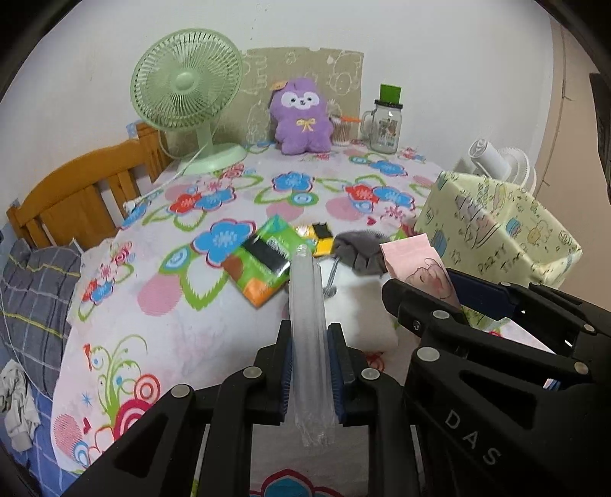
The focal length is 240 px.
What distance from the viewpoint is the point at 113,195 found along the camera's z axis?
0.535 meters

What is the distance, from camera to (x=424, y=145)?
2.192ft

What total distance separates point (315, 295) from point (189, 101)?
41.8 cm

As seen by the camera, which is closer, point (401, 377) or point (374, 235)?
point (401, 377)

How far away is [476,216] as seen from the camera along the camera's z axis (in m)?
0.169

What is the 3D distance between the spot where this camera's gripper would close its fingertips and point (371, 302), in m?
0.085

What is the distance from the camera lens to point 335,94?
1.719ft

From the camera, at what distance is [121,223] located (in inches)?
24.28

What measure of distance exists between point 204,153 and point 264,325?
17.77 inches

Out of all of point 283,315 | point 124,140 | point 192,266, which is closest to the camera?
point 283,315

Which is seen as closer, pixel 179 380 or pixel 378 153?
pixel 179 380

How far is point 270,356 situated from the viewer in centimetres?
8.9

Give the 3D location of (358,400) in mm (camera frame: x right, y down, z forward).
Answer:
(16, 44, 67)

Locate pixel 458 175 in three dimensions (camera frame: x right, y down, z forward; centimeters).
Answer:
(17.3, -10.5, 21.4)

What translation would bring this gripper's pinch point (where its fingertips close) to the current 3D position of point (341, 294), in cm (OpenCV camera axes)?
(2.9, -1.2, 6.6)

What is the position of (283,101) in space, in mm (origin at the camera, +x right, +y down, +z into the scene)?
(-57, -390, 454)

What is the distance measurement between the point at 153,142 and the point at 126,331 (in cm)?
53.6

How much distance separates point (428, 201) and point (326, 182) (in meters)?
0.202

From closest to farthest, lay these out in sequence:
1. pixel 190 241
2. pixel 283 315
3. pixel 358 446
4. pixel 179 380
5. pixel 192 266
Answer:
pixel 358 446, pixel 179 380, pixel 283 315, pixel 192 266, pixel 190 241

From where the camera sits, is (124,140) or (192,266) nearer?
(192,266)

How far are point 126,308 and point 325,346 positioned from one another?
23.4 centimetres

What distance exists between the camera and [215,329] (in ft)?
0.646

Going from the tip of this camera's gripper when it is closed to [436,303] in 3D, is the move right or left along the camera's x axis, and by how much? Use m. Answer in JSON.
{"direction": "right", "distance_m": 0.056}

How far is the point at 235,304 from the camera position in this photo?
0.216m

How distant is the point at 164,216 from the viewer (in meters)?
0.327

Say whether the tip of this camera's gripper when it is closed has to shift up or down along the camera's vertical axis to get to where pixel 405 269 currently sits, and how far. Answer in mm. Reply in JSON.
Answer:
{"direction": "up", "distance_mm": 34}

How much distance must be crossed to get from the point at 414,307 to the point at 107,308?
0.306m
